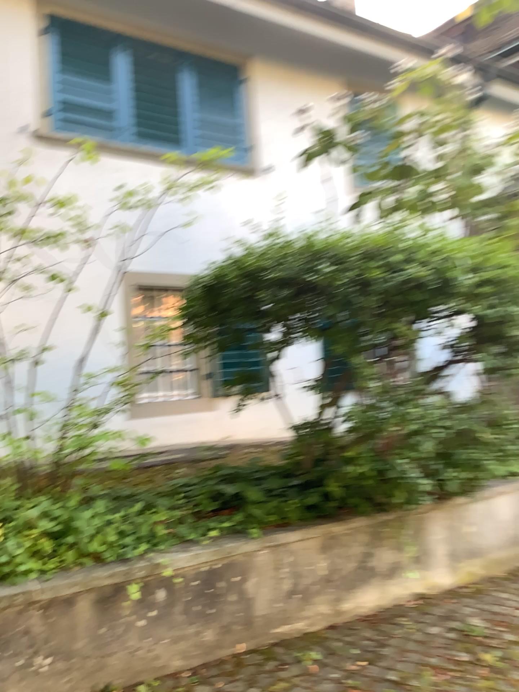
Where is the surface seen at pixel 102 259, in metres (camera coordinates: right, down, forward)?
(-0.84, -0.42, 3.08)

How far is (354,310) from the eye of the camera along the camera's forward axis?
8.40 ft

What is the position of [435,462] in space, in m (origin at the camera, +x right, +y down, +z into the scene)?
(0.90, 0.63, 2.92)

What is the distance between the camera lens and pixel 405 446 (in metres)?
2.87

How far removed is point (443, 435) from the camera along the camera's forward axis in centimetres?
292

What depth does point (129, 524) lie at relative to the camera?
269 cm

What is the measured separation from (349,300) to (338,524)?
1.26 meters

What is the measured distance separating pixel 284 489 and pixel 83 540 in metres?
1.16

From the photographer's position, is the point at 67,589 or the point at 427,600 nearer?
the point at 67,589

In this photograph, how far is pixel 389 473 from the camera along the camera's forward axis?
9.08 feet

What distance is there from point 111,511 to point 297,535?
94cm

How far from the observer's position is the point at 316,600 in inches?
115

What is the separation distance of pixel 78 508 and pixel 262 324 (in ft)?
4.09

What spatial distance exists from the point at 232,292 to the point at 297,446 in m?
0.94

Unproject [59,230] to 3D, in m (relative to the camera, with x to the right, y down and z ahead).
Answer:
(-0.90, -0.49, 2.59)

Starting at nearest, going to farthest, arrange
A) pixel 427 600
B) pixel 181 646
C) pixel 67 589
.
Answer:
pixel 67 589
pixel 181 646
pixel 427 600

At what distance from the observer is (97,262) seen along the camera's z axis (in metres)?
3.07

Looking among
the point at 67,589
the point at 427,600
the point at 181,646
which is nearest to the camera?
the point at 67,589

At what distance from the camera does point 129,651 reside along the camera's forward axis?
2.38 metres

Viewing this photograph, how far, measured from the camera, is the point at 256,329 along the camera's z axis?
2896 millimetres

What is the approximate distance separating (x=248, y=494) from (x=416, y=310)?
4.38 feet
